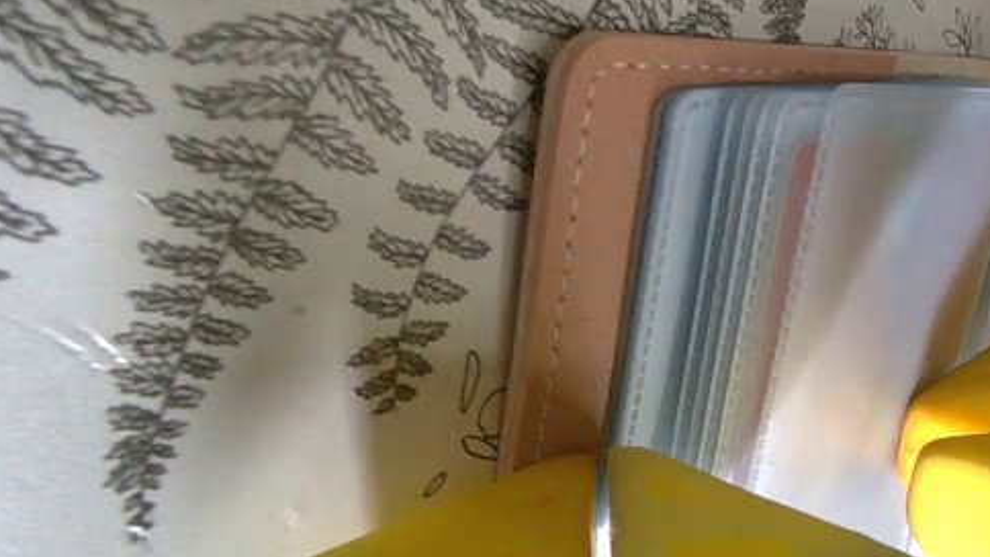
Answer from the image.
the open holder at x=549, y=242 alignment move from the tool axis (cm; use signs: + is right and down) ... -0.6, -3.3
